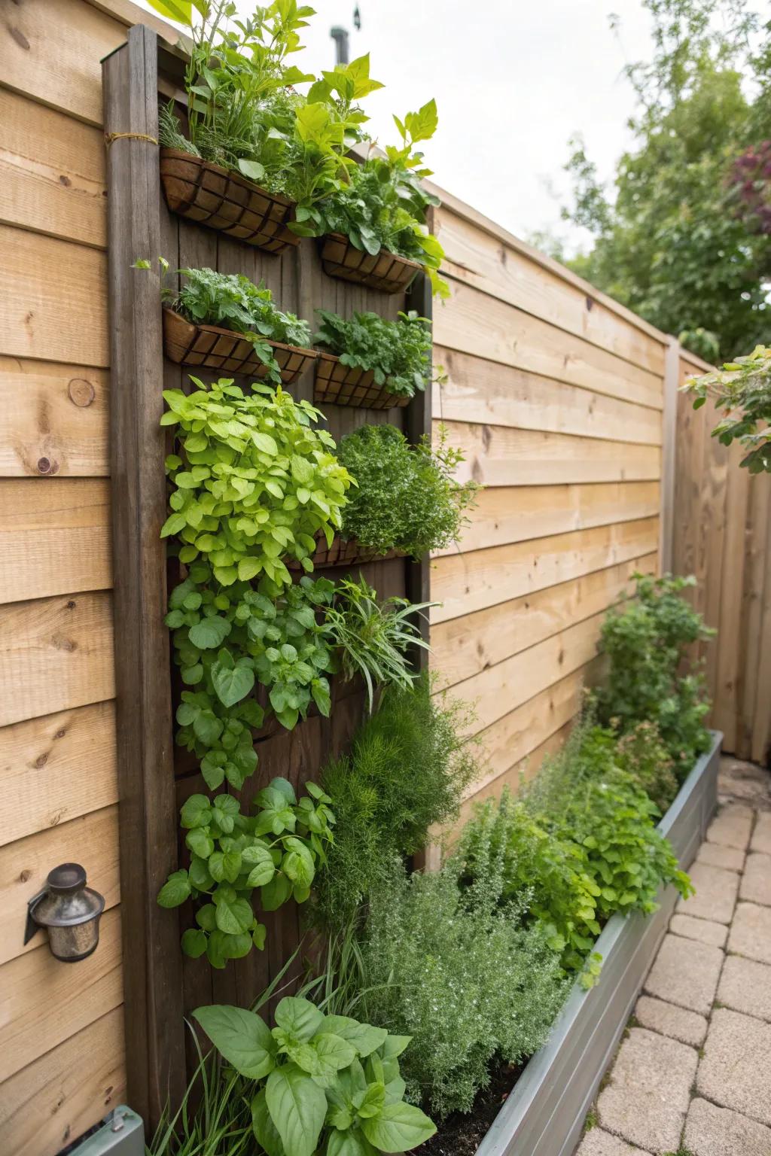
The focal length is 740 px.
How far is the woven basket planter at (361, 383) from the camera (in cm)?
156.0
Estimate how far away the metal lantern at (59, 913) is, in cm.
110.3
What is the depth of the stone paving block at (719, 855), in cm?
319.7
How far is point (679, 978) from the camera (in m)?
2.453
